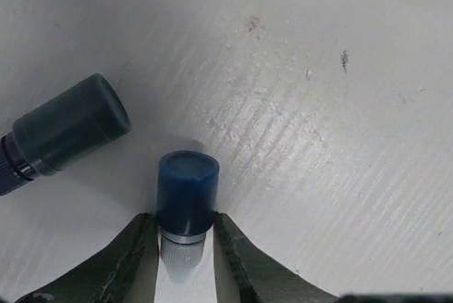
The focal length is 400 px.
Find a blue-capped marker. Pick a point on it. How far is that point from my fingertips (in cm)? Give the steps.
Where the fingertips would meet: at (185, 223), depth ≈ 14.9 cm
Blue-capped marker: at (79, 121), depth ≈ 11.8 cm
Forward = object depth − fingertip depth = 11.8 − 14.9 = -3.1 cm
Right of the fingertips ≈ -3.1 cm
Down from the fingertips ≈ -3.3 cm
Straight-line distance = √(forward² + right² + down²) = √((-3.1)² + (-3.1)² + (-3.3)²) = 5.5 cm
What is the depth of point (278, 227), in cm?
15.9
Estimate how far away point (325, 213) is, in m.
0.16
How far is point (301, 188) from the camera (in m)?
0.15
